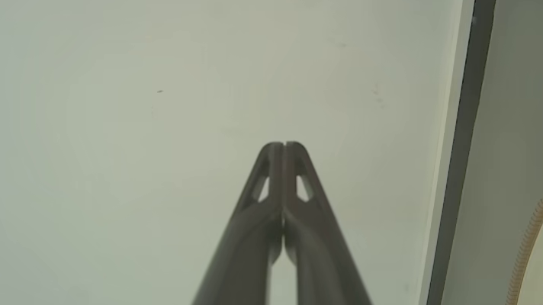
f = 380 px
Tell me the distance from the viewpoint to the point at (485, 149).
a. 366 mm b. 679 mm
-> b
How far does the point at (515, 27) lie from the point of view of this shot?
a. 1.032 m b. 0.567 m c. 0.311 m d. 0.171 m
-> b
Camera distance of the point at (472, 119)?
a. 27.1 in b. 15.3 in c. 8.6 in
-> a
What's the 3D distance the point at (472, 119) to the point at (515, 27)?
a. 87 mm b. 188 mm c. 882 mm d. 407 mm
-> b
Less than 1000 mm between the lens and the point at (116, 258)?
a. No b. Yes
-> b
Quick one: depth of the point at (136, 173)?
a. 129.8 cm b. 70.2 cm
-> b
